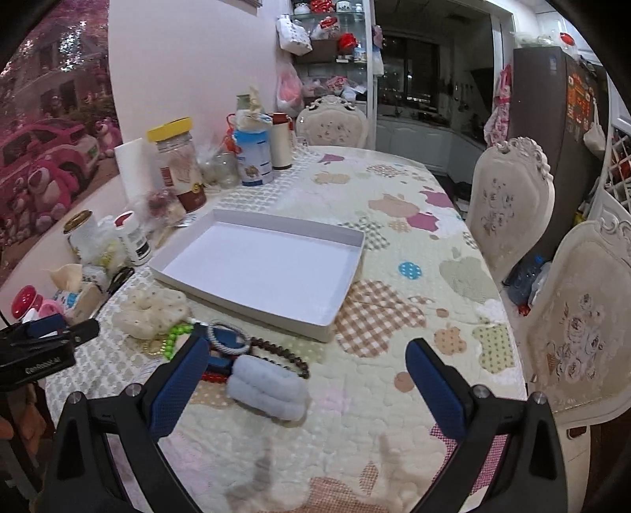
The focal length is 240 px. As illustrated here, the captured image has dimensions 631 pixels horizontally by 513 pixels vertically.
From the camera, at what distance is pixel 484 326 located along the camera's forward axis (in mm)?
272

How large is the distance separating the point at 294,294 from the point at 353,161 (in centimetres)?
65.9

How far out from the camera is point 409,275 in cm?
36.2

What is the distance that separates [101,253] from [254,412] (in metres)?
0.445

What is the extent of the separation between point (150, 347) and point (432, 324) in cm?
39.4

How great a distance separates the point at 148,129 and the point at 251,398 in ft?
2.360

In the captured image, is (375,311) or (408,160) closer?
(375,311)

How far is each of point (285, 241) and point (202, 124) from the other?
2.125 ft

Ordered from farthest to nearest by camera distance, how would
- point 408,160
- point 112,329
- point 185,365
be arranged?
point 408,160 > point 112,329 > point 185,365

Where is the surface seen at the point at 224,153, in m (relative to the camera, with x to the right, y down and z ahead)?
(-0.245, -0.358, 0.653)

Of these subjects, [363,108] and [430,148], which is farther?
[430,148]

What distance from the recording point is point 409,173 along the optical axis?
0.717 m

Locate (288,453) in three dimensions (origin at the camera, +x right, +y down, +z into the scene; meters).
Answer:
(-0.015, 0.179, 0.186)

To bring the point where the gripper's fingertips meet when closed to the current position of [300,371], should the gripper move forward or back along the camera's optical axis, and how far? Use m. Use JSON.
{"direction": "forward", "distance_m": 0.128}

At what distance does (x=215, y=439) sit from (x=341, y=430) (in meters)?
0.131

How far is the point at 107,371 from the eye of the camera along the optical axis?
0.791 ft

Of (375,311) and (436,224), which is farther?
(436,224)

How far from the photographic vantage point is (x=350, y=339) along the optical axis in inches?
11.21

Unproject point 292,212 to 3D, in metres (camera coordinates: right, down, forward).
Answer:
(-0.026, -0.130, 0.532)

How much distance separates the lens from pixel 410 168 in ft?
2.501

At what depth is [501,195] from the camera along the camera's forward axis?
622mm

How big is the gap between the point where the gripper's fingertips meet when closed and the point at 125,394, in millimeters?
95

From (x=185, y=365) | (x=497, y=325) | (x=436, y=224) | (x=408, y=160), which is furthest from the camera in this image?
(x=408, y=160)

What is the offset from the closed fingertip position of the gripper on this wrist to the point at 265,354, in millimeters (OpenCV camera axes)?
(-48, 65, 147)

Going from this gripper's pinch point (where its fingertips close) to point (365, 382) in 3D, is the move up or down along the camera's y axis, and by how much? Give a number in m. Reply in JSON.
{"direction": "down", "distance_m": 0.088}

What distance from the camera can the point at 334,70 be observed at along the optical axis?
53.07 inches

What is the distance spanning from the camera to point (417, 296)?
32.9cm
